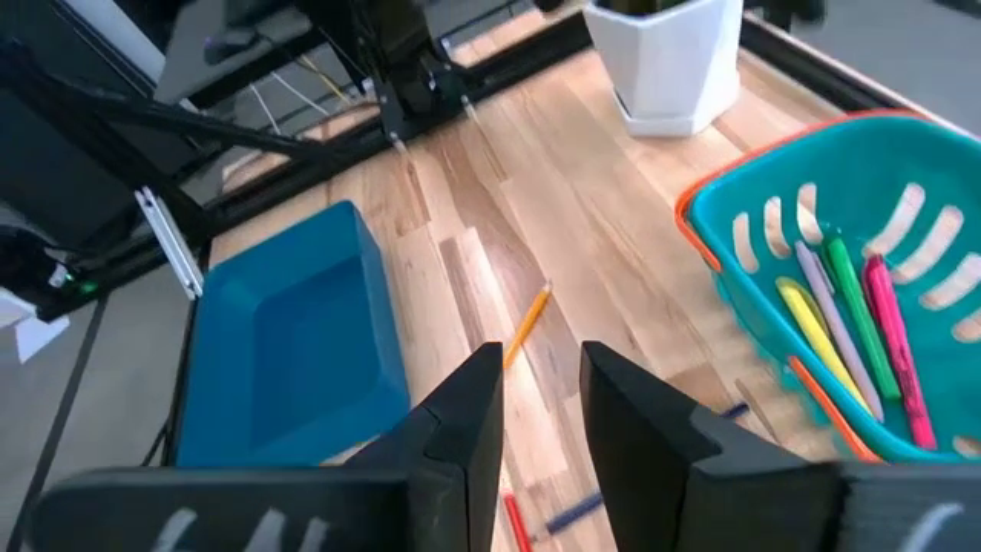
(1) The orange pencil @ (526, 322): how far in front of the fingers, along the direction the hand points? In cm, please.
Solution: 30.5 cm
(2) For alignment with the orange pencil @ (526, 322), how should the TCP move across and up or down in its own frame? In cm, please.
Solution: 1.3 cm to the right / 13.9 cm down
